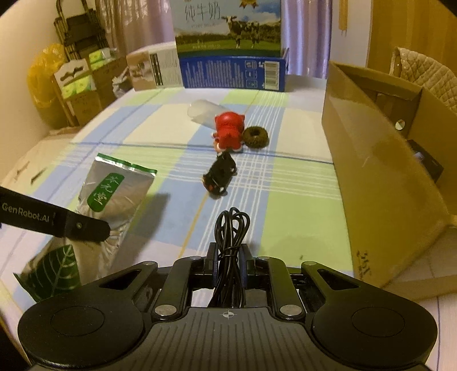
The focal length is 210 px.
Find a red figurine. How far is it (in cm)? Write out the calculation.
Location: (227, 137)
Edges: (216, 131), (242, 133)
Size in pixels = sqrt((242 - 216)^2 + (133 - 131)^2) = 26 px
Real size: about 4.1 cm
Depth = focal length * real size / size in pixels = 210 * 4.1 / 26 = 33.1 cm
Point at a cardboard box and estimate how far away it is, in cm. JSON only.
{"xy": [402, 219], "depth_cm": 10.0}
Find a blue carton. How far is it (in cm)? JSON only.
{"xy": [211, 71], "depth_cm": 47.8}
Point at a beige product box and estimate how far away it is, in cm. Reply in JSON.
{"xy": [153, 64], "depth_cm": 49.6}
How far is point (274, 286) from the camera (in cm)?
7.0
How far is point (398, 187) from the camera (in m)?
0.107
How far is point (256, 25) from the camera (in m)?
0.366
